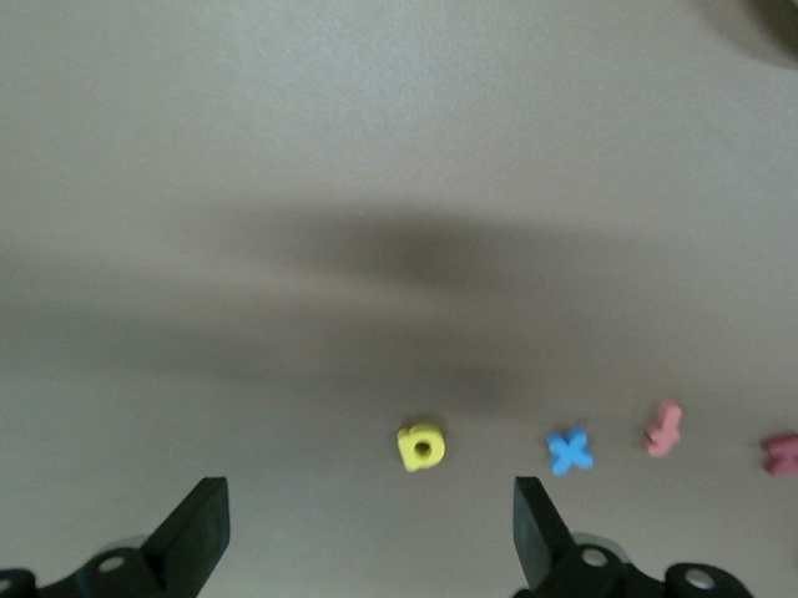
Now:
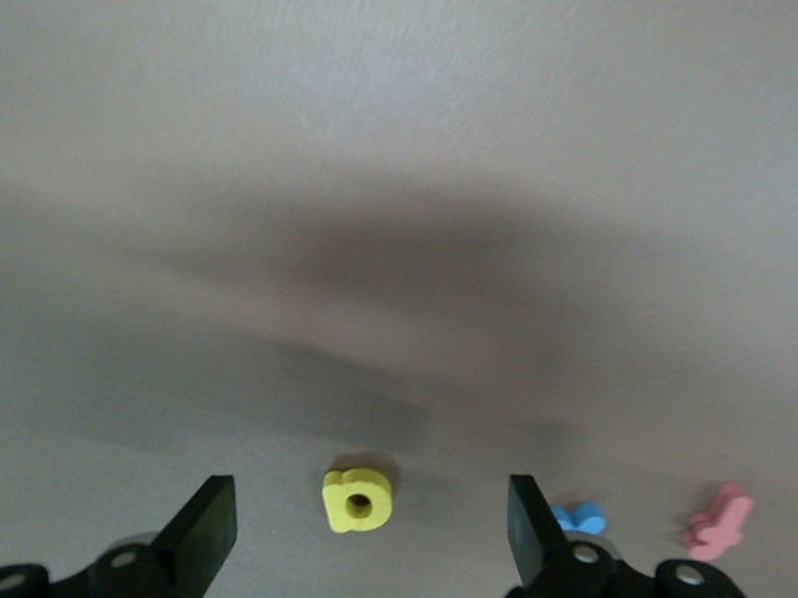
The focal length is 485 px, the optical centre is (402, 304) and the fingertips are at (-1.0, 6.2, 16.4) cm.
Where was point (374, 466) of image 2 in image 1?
[430, 421]
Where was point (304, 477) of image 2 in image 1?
[384, 435]
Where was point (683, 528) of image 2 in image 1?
[641, 436]
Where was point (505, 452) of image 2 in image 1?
[515, 398]
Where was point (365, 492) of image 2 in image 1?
[426, 439]
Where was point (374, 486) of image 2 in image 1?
[432, 435]
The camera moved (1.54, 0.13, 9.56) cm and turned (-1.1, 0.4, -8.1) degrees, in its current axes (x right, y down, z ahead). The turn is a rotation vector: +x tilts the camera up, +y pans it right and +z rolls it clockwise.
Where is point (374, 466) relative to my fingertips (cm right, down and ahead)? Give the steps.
Match in image 1: (430, 421)
Lens distortion: small
With the camera's turn undone = (430, 421) rotated by (1.1, -0.4, 8.1) degrees = (410, 414)
Disparity in y = 414 - 466 = -52 px
Pixels from centre = 414 - 304 = 110 px
Depth = (focal length * move down - pixels from centre * move ahead) / disparity = (485 * 0.13 - 110 * 9.56) / (-52) = (63.05 - 1051.6) / (-52) = -988.55 / (-52) = 19.0 cm
Right of the camera = (x - centre x) * depth / focal length = (374 - 402) * 19.0 / 485 = -1.1 cm
Down from the camera = (y - centre y) * depth / focal length = (466 - 304) * 19.0 / 485 = 6.3 cm
From the fingertips = (right, down, depth) - fingertips = (-1.1, 6.3, 19.0) - (-1.0, 6.2, 16.4) = (-0.1, 0.1, 2.6) cm
Would the fingertips close on that exact spot? no
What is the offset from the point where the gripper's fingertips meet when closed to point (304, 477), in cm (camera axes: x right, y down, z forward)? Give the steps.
Match in image 1: (384, 435)
Lens distortion: small
With the camera's turn undone = (384, 435) rotated by (1.1, -0.4, 8.1) degrees = (363, 421)
Disparity in x = 363 - 304 = 59 px
Pixels from centre = 363 - 402 = -39 px
Depth = (focal length * move right - pixels from centre * move ahead) / disparity = (485 * 1.54 - (-39) * 9.56) / 59 = (746.9 - (-372.84)) / 59 = 1119.74 / 59 = 19.0 cm
Right of the camera = (x - centre x) * depth / focal length = (304 - 402) * 19.0 / 485 = -3.8 cm
Down from the camera = (y - centre y) * depth / focal length = (477 - 304) * 19.0 / 485 = 6.8 cm
From the fingertips = (right, down, depth) - fingertips = (-3.8, 6.8, 19.0) - (-1.0, 6.2, 16.4) = (-2.8, 0.6, 2.6) cm
Would the fingertips close on that exact spot? no
